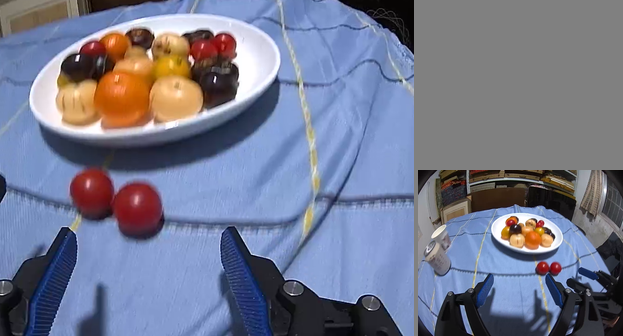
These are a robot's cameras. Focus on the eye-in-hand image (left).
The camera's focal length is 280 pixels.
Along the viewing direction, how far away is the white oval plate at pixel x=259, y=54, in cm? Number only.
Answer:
28.0
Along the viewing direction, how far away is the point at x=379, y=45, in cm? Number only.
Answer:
29.6
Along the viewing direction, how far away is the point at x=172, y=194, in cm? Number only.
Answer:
19.1
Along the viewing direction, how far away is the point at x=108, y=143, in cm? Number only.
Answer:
19.4
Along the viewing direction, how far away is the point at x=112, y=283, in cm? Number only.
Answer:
14.9
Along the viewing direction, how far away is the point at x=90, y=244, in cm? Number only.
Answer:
16.6
